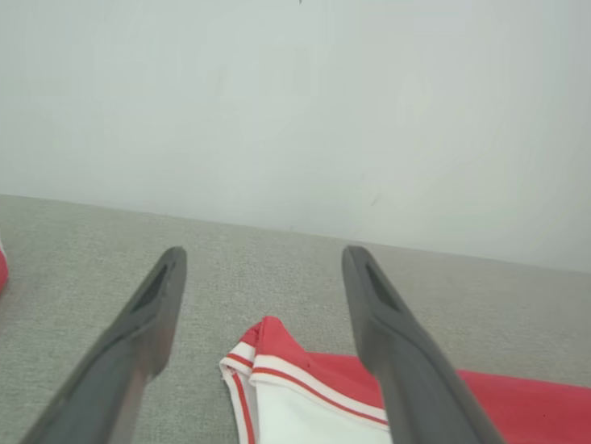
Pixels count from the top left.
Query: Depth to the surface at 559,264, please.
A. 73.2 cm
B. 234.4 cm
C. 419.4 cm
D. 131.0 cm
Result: A
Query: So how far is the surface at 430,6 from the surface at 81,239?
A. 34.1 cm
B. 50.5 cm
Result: B
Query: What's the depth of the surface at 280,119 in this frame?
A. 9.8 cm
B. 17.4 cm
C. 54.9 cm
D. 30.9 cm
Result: C
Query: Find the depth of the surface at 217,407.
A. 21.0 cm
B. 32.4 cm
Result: A
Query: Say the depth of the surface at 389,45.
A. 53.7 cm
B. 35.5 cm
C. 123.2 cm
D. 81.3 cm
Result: A
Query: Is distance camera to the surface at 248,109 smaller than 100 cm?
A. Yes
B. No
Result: A
